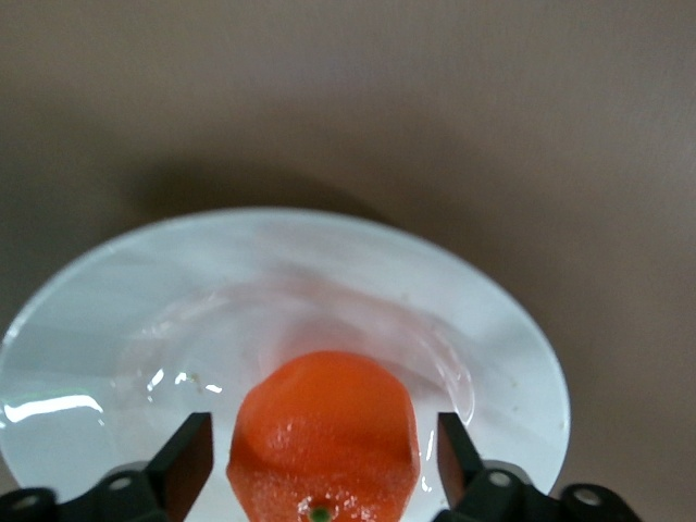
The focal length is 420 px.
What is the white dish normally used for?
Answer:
It is normally used for holding or serving food.
Which is closer to the manipulator's fingertips, the orange located at (x=324, y=436) or the plate located at (x=132, y=317)?
Answer:
The orange.
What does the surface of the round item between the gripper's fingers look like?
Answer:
It is orange and shiny, with small bright speckles near a green spot at the bottom.
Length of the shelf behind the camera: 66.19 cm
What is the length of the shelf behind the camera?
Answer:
The shelf behind the camera is 66.19 cm long.
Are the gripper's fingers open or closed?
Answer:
Open
